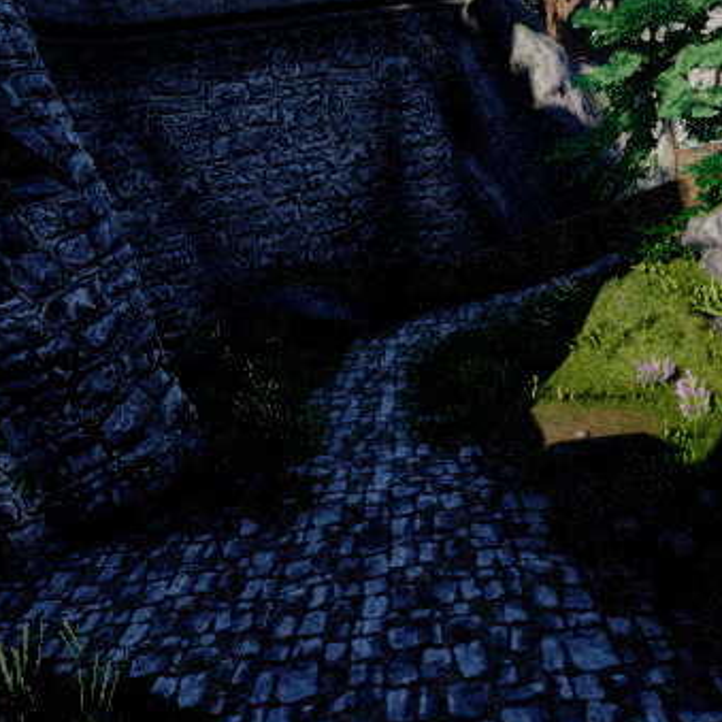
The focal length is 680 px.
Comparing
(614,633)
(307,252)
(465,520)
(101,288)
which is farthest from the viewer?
(307,252)

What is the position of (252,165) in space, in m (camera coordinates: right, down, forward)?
(-2.93, -5.26, 18.17)

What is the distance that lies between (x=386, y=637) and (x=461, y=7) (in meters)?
18.3

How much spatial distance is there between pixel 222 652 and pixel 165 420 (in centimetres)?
511

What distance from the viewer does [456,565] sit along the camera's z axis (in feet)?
25.4

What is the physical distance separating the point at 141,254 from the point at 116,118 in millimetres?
3390

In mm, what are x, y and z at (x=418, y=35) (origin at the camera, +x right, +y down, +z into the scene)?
(1626, -9322, 19407)

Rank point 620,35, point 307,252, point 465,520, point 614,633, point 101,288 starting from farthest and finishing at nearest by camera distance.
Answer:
point 307,252 > point 620,35 > point 101,288 > point 465,520 > point 614,633

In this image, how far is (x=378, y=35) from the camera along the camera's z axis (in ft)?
61.9

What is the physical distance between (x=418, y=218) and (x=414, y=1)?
19.3ft

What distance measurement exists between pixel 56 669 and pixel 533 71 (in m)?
19.9

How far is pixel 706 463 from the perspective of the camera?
8.70 meters

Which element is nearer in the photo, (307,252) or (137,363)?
(137,363)

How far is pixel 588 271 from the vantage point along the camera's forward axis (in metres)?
15.7

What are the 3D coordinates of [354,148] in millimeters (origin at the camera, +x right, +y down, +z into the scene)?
(-200, -6071, 19338)

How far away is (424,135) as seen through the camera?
19.4 meters

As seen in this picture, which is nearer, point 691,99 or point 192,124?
point 691,99

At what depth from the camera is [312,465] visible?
10759mm

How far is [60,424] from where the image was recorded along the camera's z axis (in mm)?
9814

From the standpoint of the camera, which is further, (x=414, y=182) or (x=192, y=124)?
(x=414, y=182)

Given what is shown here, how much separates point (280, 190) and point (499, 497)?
1227 centimetres

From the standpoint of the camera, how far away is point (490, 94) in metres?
20.0

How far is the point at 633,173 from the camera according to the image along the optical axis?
19089mm
